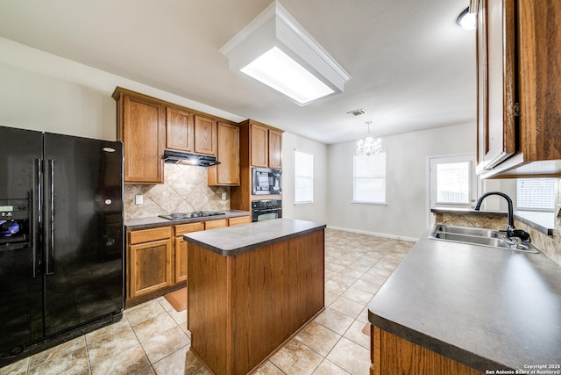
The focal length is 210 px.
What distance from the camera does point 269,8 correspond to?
4.92 ft

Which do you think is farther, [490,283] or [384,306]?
[490,283]

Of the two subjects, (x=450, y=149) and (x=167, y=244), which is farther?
(x=450, y=149)

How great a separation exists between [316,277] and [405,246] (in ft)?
11.0

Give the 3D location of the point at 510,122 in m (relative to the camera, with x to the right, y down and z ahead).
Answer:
(0.54, -0.15, 0.49)

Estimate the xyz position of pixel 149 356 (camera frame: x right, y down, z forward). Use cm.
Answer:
(-103, 132, 165)

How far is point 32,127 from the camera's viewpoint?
2.24m

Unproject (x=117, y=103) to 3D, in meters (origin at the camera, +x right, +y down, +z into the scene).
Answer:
(-2.13, -1.10, 2.74)

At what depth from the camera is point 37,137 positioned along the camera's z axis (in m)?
1.72

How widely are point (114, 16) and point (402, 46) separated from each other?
2.42 meters

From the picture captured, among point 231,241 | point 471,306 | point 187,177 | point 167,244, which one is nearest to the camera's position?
point 471,306

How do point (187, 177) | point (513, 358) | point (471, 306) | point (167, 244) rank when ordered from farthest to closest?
point (187, 177)
point (167, 244)
point (471, 306)
point (513, 358)

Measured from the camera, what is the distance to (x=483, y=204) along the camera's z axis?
4.32 m

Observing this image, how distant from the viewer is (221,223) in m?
3.12

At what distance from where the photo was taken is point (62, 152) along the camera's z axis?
71.9 inches

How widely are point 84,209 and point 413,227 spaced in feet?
19.1

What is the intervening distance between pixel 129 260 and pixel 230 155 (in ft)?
6.82

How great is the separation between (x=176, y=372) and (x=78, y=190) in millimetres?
1738

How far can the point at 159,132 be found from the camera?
2805 mm

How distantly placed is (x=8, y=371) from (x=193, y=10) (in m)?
2.95

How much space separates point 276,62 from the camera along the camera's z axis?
182 cm

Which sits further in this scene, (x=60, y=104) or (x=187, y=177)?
(x=187, y=177)

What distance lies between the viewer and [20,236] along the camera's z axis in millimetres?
1653
